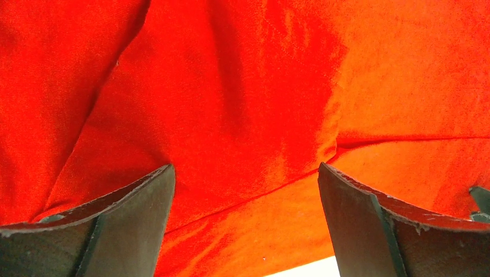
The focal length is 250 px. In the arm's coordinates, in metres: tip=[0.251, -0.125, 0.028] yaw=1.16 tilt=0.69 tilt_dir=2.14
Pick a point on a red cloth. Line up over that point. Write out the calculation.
Red cloth: pixel (244, 90)
Going straight down, the gripper lands at: (236, 161)
Gap right in the image ~ 0.004 m
Gap up in the image ~ 0.045 m
Image right, in the arm's axes = (cos(yaw), sin(yaw)) = (cos(1.16), sin(1.16)) = (0.399, 0.917)
Image up, in the arm's axes = (-sin(yaw), cos(yaw)) = (-0.917, 0.399)
Move = gap right * image right + gap up * image up = 0.004 * (0.399, 0.917) + 0.045 * (-0.917, 0.399) = (-0.040, 0.022) m
Goal = tip + move = (0.251, -0.125) + (-0.040, 0.022) = (0.211, -0.103) m
Length of the move = sqrt((-0.040)**2 + 0.022**2) = 0.046 m
Lined up already (within 0.02 m)? 0.046 >= 0.02, so no
